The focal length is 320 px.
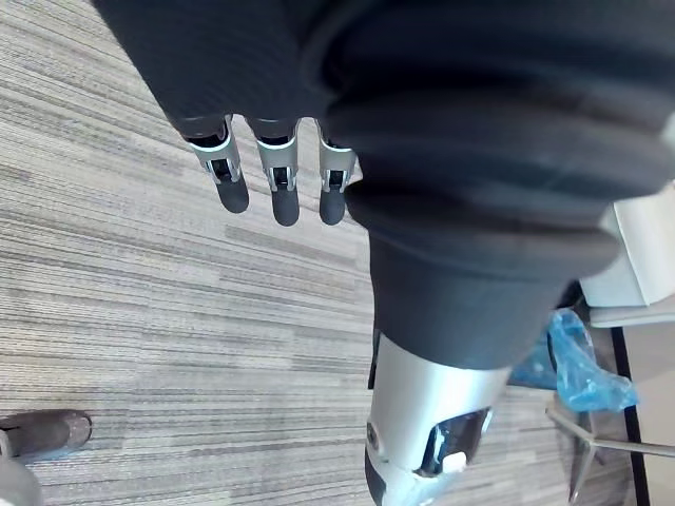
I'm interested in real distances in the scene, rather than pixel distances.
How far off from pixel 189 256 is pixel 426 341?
57.8cm

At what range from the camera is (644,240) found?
1060 millimetres

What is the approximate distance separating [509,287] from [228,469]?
2.112ft

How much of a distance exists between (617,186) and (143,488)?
2.176ft

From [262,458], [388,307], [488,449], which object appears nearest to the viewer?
[388,307]

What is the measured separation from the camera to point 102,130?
0.526 m

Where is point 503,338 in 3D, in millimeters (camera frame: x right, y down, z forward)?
(34, 17, 69)

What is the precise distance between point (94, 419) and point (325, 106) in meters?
0.604

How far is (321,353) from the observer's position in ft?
2.207

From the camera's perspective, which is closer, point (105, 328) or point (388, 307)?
point (388, 307)

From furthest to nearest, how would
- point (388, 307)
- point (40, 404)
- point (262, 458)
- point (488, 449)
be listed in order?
1. point (488, 449)
2. point (262, 458)
3. point (40, 404)
4. point (388, 307)

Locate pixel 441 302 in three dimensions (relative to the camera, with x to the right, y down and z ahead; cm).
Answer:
(2.0, 0.8, 6.6)

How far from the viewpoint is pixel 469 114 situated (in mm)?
48

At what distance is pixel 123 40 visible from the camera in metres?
0.064

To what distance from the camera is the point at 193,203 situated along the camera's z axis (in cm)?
58.6

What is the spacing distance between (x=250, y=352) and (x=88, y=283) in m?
0.277

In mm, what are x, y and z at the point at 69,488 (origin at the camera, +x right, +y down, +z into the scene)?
(-388, 317, 441)

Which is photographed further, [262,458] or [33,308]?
[262,458]

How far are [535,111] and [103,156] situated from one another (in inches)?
25.71

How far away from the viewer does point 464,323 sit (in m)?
0.067

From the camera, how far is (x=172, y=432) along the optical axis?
0.516 meters

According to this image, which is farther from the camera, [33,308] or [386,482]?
[33,308]

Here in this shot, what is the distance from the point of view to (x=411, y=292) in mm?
69
